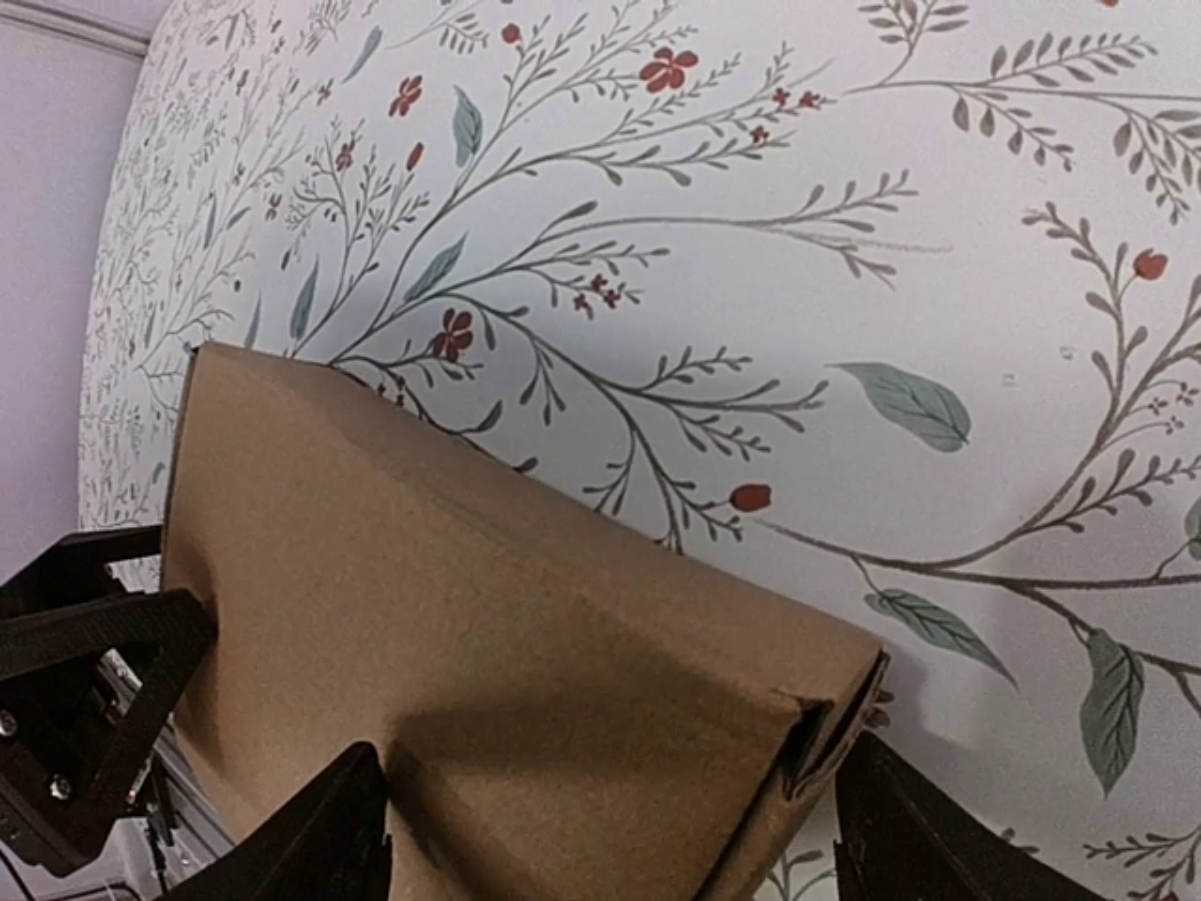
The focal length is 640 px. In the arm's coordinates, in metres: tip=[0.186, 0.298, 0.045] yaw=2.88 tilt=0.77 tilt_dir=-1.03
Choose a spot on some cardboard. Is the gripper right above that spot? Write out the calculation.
Cardboard: at (603, 717)
Spot straight below the gripper: (610, 775)
Gap right in the image: about 0.005 m
Gap up in the image: about 0.014 m
Image right, in the arm's axes = (cos(yaw), sin(yaw)) = (cos(2.88), sin(2.88)) = (-0.966, 0.259)
Image up, in the arm's axes = (-sin(yaw), cos(yaw)) = (-0.259, -0.966)
Move = gap right * image right + gap up * image up = 0.005 * (-0.966, 0.259) + 0.014 * (-0.259, -0.966) = (-0.008, -0.012) m
Goal = tip + move = (0.186, 0.298) + (-0.008, -0.012) = (0.178, 0.286) m
Length of the move = sqrt((-0.008)^2 + (-0.012)^2) = 0.014 m
Lined up (within 0.02 m)? 0.014 < 0.02, so yes
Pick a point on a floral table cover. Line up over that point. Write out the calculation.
Floral table cover: at (815, 286)
Spot straight below the gripper: (610, 775)
Gap right in the image: about 0.025 m
Gap up in the image: about 0.083 m
Image right, in the arm's axes = (cos(yaw), sin(yaw)) = (cos(2.88), sin(2.88)) = (-0.966, 0.259)
Image up, in the arm's axes = (-sin(yaw), cos(yaw)) = (-0.259, -0.966)
Move = gap right * image right + gap up * image up = 0.025 * (-0.966, 0.259) + 0.083 * (-0.259, -0.966) = (-0.046, -0.074) m
Goal = tip + move = (0.186, 0.298) + (-0.046, -0.074) = (0.140, 0.224) m
Length of the move = sqrt((-0.046)^2 + (-0.074)^2) = 0.087 m
Already lined up (within 0.02 m)? 0.087 >= 0.02, so no
